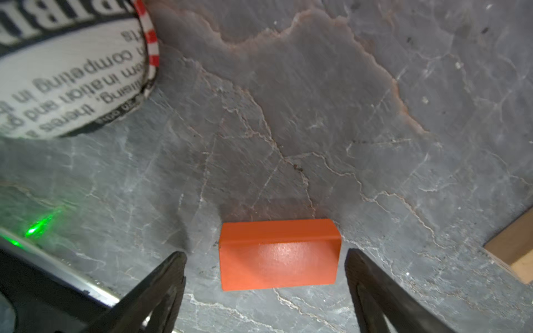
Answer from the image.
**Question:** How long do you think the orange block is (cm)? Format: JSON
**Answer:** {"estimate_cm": 5.9}

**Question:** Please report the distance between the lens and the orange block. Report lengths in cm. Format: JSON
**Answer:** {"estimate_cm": 9.1}

